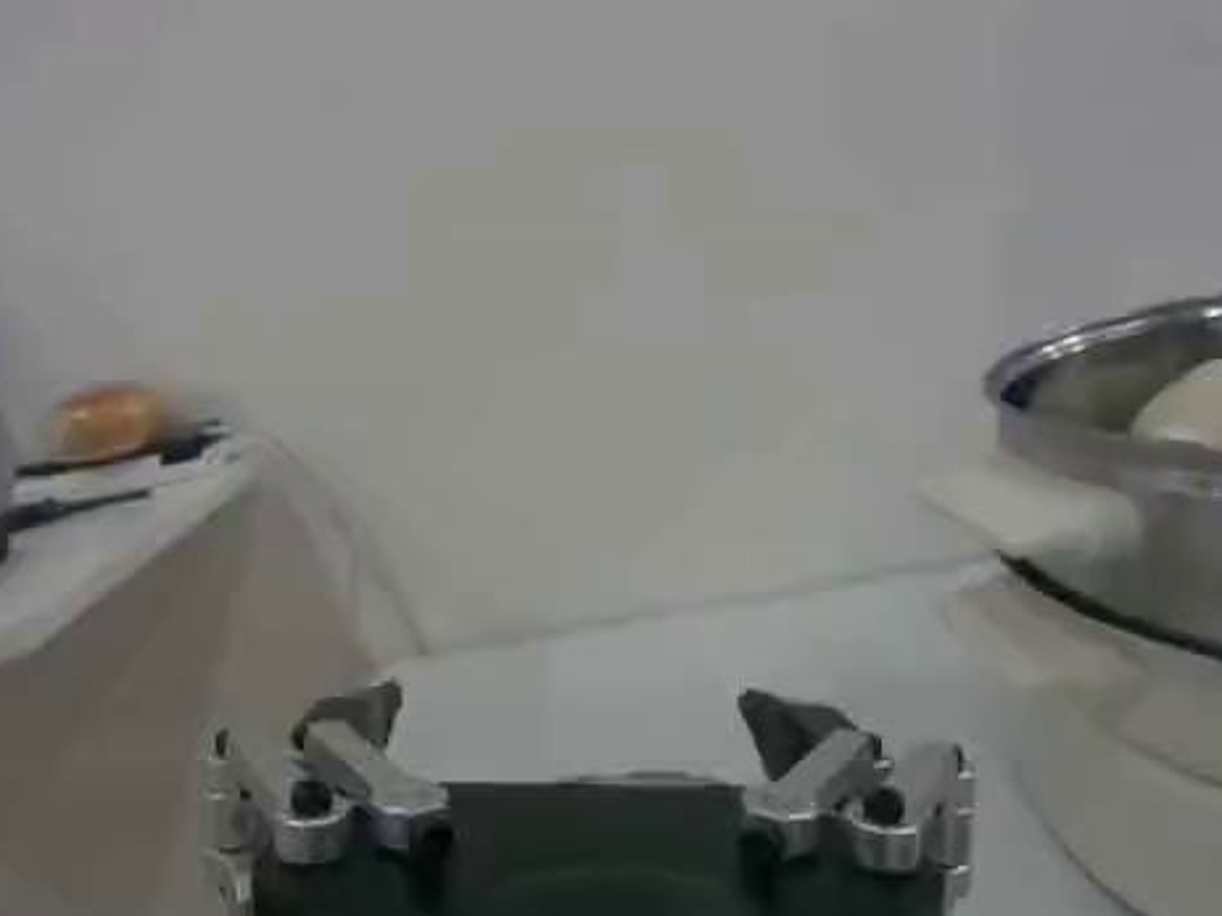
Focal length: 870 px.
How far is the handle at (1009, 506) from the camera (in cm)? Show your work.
Physical size: about 8.6 cm
Endpoints: (929, 480), (1132, 546)
Size in the image = sqrt((1132 - 929)^2 + (546 - 480)^2) = 213 px
Depth = focal length * physical size / size in the image = 870 * 8.6 / 213 = 35.1 cm
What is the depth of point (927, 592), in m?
0.685
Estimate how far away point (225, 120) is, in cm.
70.0
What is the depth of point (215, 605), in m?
0.800
